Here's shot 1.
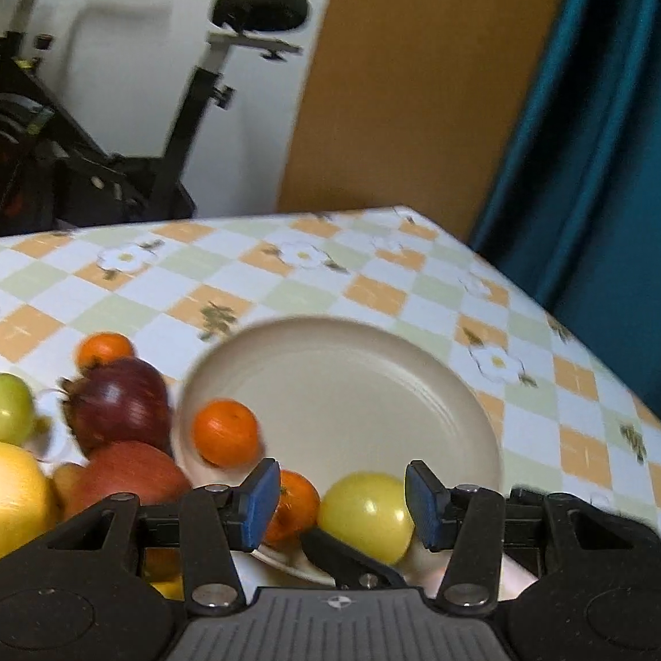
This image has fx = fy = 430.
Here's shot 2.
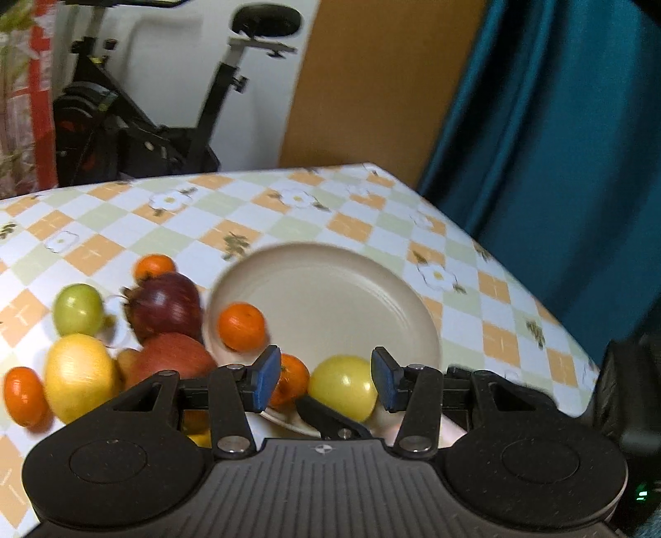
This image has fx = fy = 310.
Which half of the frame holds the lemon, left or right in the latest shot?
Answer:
left
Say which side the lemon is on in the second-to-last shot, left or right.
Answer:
left
